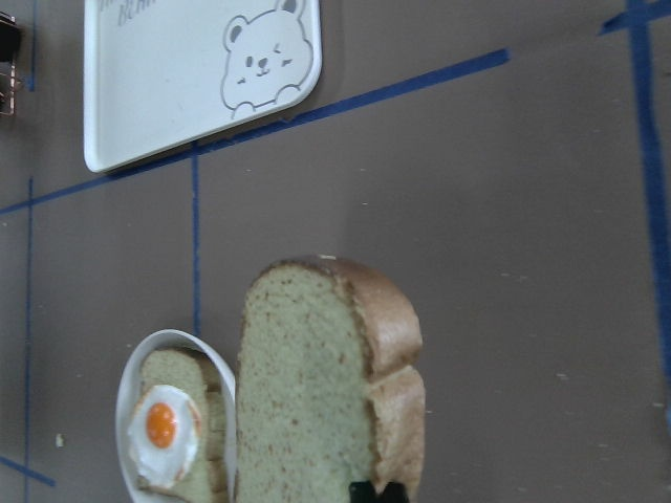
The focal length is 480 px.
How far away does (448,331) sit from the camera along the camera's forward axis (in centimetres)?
33.1

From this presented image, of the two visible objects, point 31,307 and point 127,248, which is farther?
point 31,307

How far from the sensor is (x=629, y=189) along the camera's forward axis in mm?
271

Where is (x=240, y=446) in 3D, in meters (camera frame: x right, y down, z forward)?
(-0.035, 0.072, 0.177)

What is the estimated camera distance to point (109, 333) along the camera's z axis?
58.6cm

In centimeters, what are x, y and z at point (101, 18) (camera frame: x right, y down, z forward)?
(-30.7, -30.2, 63.0)

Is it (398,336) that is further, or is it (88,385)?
(88,385)

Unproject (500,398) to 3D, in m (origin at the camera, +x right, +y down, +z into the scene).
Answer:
(0.104, 0.095, 0.308)

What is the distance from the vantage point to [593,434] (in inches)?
10.86

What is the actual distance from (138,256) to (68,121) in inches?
10.44

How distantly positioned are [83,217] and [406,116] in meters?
0.479

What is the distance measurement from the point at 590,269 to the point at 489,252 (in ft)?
0.199

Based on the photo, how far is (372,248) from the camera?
0.370 metres

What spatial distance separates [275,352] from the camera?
0.163 metres

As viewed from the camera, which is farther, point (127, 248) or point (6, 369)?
point (6, 369)

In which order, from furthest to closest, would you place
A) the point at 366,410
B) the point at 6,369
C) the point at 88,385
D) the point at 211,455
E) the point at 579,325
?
1. the point at 6,369
2. the point at 88,385
3. the point at 211,455
4. the point at 579,325
5. the point at 366,410

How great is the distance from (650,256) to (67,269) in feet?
2.182

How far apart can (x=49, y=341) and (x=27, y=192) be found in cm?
24.0

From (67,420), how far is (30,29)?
1.994 ft

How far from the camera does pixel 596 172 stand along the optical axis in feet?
0.923

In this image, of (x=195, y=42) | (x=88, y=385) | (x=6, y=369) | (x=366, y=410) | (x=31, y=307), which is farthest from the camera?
(x=6, y=369)

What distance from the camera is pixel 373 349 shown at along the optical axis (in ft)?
0.441

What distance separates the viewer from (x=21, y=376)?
730 millimetres
